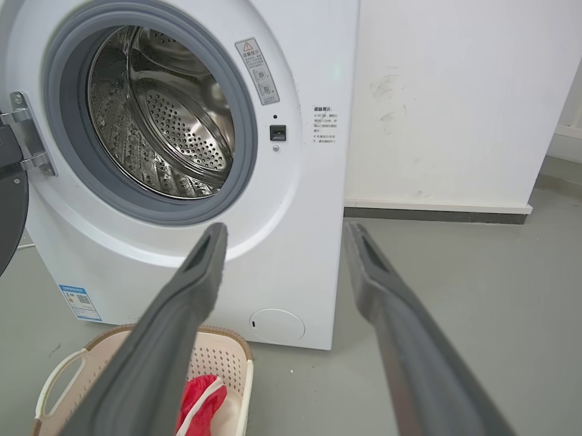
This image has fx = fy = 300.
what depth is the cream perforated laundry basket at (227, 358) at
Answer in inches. Roughly 22 in from the viewpoint.
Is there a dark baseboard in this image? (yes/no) yes
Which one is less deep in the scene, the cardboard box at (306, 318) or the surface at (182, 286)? No cardboard box in view, so I can't say.
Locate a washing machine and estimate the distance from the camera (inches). (129, 278), 24 in
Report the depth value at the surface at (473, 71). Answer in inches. About 34 in.
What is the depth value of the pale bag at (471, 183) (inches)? I'd need a view that shows the pale bag, and this one doesn't.
